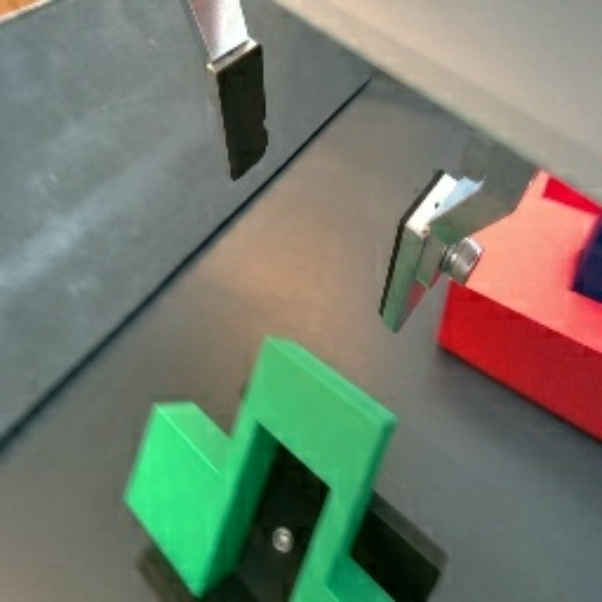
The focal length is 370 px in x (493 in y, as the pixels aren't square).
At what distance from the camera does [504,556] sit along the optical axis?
198 mm

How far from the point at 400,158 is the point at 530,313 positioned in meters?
0.23

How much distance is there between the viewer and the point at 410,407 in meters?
0.25

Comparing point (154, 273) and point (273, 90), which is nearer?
point (154, 273)

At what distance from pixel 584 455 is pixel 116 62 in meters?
0.43

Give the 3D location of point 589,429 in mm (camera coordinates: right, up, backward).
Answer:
(182, -60, -224)

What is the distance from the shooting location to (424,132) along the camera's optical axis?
0.44 m

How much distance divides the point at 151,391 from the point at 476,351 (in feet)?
0.77

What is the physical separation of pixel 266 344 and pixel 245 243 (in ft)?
0.65

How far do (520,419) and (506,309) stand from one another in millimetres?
60

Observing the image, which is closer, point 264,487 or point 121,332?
point 264,487

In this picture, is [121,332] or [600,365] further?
[121,332]

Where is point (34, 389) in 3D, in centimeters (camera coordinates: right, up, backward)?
(-19.1, -4.9, -26.7)

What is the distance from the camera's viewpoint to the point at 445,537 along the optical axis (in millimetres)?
205

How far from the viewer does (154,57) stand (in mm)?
358

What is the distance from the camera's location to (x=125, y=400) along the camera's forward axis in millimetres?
271

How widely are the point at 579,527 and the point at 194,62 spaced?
0.42 meters

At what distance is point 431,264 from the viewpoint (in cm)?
11.8

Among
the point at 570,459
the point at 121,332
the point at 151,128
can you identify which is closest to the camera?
the point at 570,459

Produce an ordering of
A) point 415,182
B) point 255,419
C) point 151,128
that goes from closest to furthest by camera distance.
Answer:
point 255,419 → point 151,128 → point 415,182

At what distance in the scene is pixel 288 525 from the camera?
0.21 m

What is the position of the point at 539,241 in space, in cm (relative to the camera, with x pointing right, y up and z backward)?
(16.7, 3.0, -24.8)

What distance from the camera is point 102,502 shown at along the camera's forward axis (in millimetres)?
232
